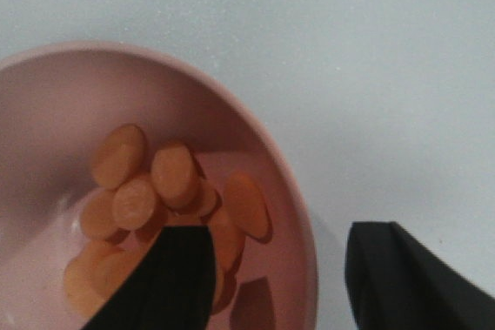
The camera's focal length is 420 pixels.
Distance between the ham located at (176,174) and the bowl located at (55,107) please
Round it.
5 cm
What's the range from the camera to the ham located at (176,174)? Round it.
17 cm
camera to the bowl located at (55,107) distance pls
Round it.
15 cm
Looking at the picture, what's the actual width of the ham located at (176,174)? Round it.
2 cm
